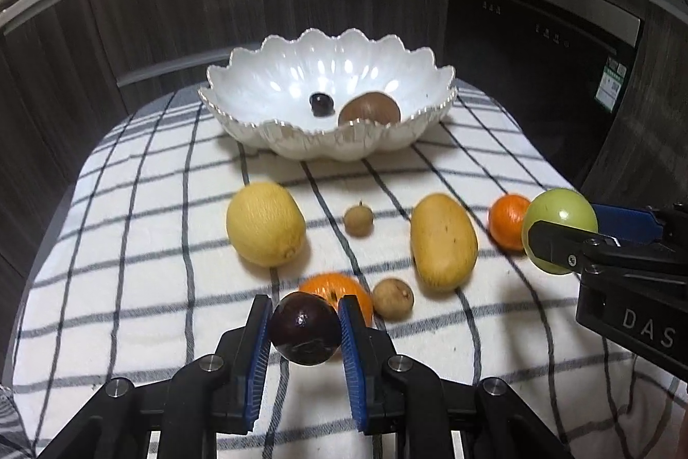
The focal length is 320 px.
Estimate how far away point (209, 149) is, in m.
0.342
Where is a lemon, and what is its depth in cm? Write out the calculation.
Pixel: (263, 219)
Endpoints: (244, 187), (285, 262)
Size in the image = sqrt((285 - 244)^2 + (262 - 187)^2) = 85 px
True size ≈ 5.8 cm
Depth = focal length * true size / size in the image = 320 * 5.8 / 85 = 21.8 cm
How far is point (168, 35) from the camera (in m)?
0.695
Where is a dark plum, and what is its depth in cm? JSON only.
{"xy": [304, 325], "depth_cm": 10.3}
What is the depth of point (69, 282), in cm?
22.7
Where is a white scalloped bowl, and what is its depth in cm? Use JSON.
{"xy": [258, 98], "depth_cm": 38.3}
